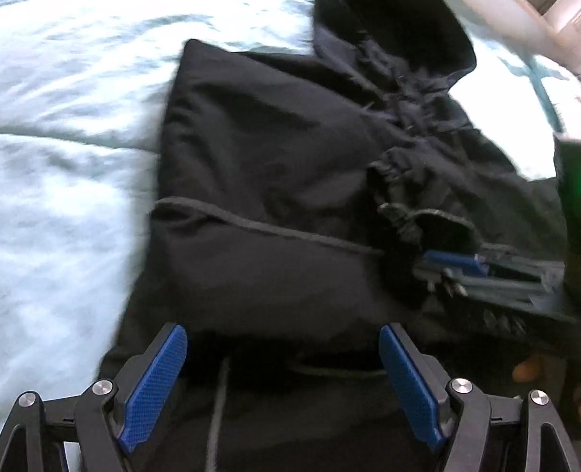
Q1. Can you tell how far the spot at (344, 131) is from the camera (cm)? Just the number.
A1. 22.1

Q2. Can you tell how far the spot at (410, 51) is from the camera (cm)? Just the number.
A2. 31.7

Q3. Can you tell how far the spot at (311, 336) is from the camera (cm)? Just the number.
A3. 15.3

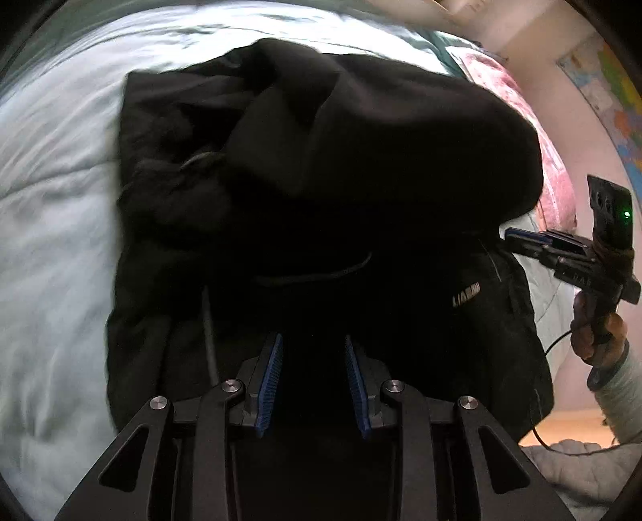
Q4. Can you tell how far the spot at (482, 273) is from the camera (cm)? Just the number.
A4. 26.8

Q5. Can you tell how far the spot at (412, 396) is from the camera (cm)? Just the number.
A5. 7.2

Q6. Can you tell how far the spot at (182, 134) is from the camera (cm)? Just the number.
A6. 15.6

